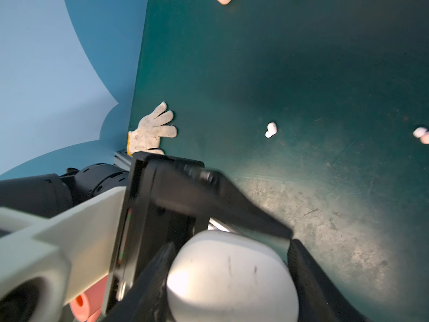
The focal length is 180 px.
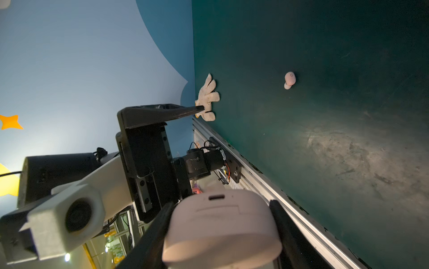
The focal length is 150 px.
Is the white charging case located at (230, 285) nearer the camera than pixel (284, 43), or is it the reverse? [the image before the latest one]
the white charging case located at (230, 285)
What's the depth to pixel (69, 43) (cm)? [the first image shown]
47.6 cm
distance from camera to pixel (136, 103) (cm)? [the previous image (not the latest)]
59.8 cm
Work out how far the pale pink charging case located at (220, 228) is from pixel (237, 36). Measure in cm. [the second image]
39.9 cm
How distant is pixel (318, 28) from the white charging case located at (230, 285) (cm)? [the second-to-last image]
37.0 cm
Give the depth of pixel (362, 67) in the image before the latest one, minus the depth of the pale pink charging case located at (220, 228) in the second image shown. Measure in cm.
18.7 cm
